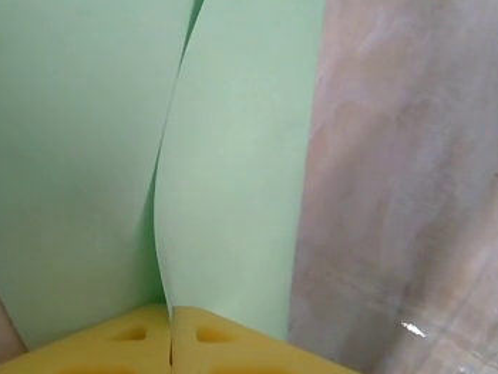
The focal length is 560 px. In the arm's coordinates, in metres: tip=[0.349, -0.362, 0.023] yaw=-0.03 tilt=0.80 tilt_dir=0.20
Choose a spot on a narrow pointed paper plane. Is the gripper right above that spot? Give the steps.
Narrow pointed paper plane: at (51, 140)
Where the gripper would land: (157, 322)
Offset right in the picture ≈ -0.019 m
Offset up in the picture ≈ 0.036 m
Picture right, in the arm's axes = (cos(yaw), sin(yaw)) = (cos(-0.03), sin(-0.03)) = (1.000, -0.030)
Picture up, in the arm's axes = (-sin(yaw), cos(yaw)) = (0.030, 1.000)
Move = offset right × picture right + offset up × picture up = -0.019 × (1.000, -0.030) + 0.036 × (0.030, 1.000) = (-0.018, 0.037) m
Target = tip + move = (0.349, -0.362) + (-0.018, 0.037) = (0.331, -0.325) m
Length of the move = √((-0.018)² + 0.037²) = 0.041 m
Lined up (within 0.02 m)? 0.041 ≥ 0.02, so no
